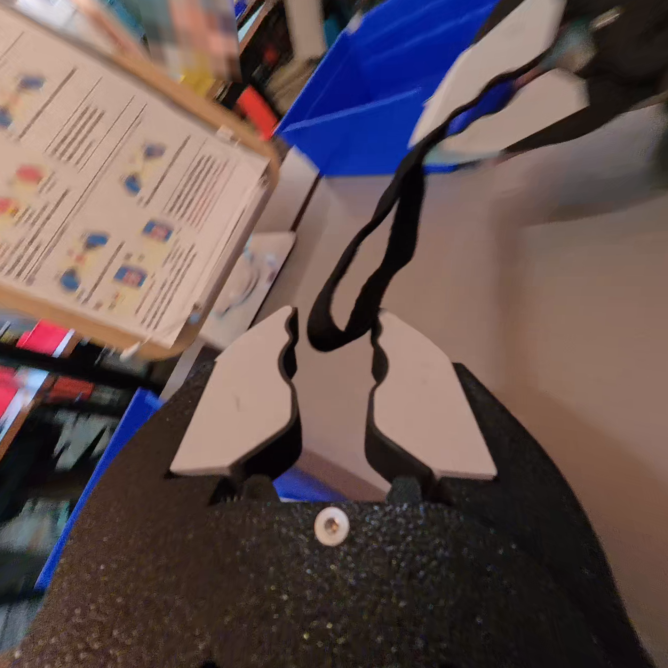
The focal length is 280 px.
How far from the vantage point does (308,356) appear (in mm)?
342

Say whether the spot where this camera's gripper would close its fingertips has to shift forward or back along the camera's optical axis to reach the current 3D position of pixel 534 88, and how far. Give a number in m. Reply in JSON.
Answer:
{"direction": "forward", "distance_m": 0.019}

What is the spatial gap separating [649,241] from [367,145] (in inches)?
11.69

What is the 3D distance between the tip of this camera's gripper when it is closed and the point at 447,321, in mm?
153

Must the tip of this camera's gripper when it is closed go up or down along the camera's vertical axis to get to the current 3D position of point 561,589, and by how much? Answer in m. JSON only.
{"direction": "down", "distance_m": 0.049}

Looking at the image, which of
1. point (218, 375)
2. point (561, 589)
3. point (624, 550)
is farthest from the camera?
point (624, 550)

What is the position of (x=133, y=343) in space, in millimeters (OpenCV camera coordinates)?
(-224, 10, 313)

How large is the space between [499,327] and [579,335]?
0.05m

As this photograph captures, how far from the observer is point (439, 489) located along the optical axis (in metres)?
0.06

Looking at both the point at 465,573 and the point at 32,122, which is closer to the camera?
the point at 465,573

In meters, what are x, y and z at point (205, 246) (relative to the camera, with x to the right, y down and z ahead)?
(-0.159, -0.108, 0.346)

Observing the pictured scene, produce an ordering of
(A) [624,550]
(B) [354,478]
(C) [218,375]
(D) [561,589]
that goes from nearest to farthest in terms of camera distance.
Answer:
(D) [561,589] → (C) [218,375] → (A) [624,550] → (B) [354,478]

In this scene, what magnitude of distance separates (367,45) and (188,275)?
46.8cm

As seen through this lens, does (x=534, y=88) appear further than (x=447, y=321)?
No

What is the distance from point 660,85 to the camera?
0.474 ft

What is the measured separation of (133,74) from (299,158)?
0.32 m

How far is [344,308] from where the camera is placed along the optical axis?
13.38 inches

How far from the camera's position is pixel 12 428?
1.14 m

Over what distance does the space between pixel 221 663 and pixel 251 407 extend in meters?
0.05

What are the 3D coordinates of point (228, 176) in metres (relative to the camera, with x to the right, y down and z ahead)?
(-0.140, -0.207, 0.369)

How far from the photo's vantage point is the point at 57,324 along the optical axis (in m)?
0.29

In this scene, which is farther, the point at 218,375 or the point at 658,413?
the point at 658,413

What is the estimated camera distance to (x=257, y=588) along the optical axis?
0.138 feet

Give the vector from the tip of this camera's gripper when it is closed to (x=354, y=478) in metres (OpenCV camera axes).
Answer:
(0.018, 0.137, 0.102)

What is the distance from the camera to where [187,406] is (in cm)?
7.6

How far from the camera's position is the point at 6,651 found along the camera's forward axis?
185.2 centimetres

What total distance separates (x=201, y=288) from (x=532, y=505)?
0.35 m
